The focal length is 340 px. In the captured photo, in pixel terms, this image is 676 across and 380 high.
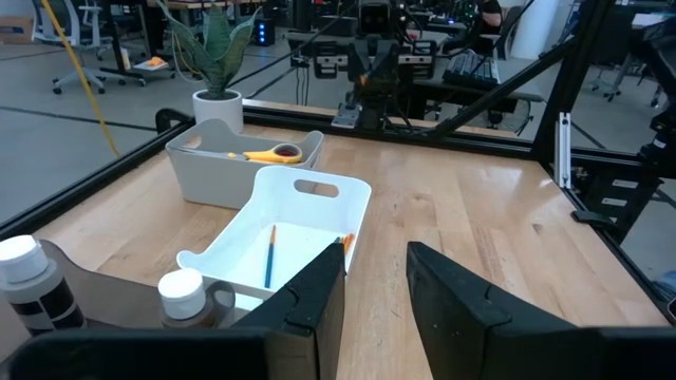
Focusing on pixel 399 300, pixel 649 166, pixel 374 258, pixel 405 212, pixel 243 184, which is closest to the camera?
pixel 399 300

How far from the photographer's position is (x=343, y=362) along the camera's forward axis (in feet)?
0.968

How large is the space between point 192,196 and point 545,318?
48.7 cm

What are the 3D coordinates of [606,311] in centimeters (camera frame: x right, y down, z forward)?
(28.6, 12.7, 36.4)

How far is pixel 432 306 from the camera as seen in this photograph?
0.083 metres

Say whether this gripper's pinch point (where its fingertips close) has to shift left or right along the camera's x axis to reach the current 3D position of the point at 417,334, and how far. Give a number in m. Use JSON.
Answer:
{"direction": "right", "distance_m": 0.063}

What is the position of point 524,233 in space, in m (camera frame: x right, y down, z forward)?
(0.259, 0.057, 0.480)

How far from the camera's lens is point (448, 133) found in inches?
28.04

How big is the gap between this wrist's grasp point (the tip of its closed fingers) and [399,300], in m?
0.271

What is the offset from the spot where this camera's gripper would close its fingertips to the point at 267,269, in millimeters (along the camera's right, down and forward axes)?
(-91, 65, 269)

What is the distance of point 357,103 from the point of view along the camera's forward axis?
0.832 metres

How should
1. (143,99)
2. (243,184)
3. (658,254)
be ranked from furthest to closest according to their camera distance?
1. (143,99)
2. (658,254)
3. (243,184)

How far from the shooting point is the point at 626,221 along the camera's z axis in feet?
2.379

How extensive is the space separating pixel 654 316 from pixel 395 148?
1.532ft

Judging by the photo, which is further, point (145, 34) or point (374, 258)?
point (145, 34)

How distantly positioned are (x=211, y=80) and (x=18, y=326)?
1.633 feet

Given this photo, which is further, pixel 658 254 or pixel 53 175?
pixel 53 175

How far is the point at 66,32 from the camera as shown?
3364mm

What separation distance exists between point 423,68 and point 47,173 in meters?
2.570

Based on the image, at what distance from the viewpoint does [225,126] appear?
1.834 ft

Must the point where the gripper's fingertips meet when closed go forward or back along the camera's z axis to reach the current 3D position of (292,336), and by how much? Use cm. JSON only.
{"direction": "back", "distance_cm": 6.5}

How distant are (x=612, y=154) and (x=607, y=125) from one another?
11.610 ft

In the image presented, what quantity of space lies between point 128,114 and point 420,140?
326.4 cm

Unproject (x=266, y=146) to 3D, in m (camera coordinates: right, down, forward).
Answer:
(-0.121, -0.077, 0.559)

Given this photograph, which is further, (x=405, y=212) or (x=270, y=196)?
(x=405, y=212)

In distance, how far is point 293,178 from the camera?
426 millimetres

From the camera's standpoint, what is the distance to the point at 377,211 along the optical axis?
0.502 metres
